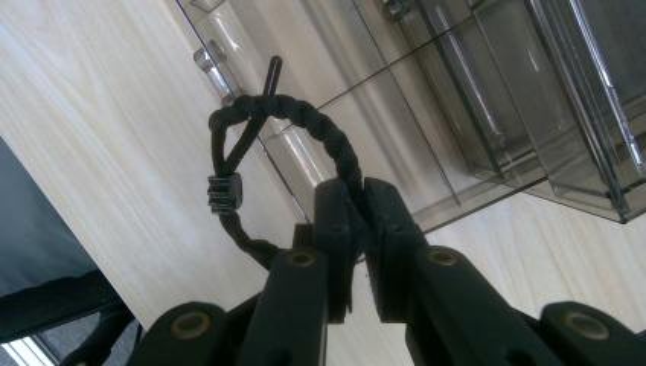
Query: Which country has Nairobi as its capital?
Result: Nairobi is the capital of Kenya.
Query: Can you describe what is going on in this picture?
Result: A black gripper is holding a looped, braided dark cord above a pale wood-grain surface. Clear, smoky plastic containers sit on the surface behind it. A bit of the darker area beyond the edge shows at the lower left.
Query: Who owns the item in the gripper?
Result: The photo can't tell me that.
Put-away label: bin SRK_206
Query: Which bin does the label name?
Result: The label names bin SRK_206.
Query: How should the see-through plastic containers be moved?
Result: Lift them gently with a steady grip so they don't get scratched or cracked.
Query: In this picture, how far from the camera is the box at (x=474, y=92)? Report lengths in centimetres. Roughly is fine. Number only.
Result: 19
